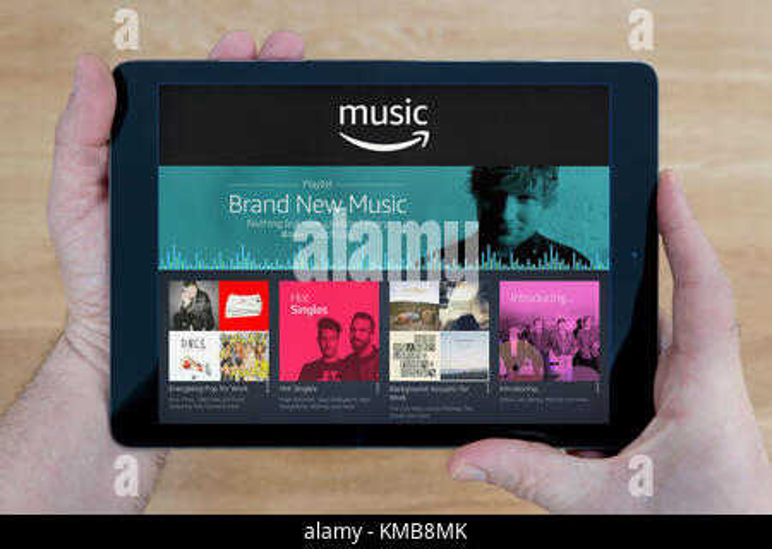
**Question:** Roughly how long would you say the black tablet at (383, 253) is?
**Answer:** About 0.239 meters, I think.

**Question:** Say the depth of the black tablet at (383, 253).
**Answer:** About 0.391 meters from the camera.

